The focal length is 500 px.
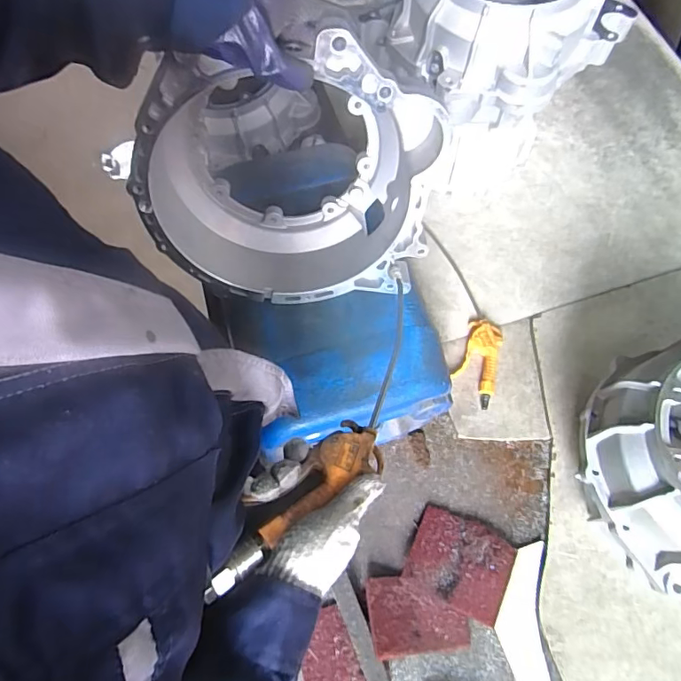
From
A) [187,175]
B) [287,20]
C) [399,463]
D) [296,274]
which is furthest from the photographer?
[399,463]

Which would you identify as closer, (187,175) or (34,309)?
(34,309)

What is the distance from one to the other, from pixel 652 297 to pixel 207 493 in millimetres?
961

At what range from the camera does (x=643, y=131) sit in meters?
1.069

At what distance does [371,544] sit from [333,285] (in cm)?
42.5

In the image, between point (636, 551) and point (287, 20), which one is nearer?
point (287, 20)

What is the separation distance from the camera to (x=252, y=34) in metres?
0.407

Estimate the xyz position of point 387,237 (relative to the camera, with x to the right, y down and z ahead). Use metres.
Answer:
(0.059, -0.131, 0.638)

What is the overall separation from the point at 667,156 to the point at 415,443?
804 millimetres

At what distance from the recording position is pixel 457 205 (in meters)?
1.036

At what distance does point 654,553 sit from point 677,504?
0.346 ft

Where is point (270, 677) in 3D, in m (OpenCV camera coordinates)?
(-0.043, 0.208, 0.310)

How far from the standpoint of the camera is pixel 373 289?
0.686 m

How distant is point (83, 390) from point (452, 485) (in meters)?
0.745

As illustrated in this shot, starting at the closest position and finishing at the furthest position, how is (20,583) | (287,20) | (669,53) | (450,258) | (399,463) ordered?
(20,583) < (287,20) < (399,463) < (450,258) < (669,53)

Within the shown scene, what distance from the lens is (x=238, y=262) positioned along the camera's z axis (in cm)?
68.5

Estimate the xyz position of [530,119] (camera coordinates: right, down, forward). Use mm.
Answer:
(360, -419, 951)

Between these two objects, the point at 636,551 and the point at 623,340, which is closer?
the point at 636,551

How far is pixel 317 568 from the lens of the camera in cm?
34.8

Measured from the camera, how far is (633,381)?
650 mm

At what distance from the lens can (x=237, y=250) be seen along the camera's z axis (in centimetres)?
69.6

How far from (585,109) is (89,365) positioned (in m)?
1.220

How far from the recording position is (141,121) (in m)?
0.483
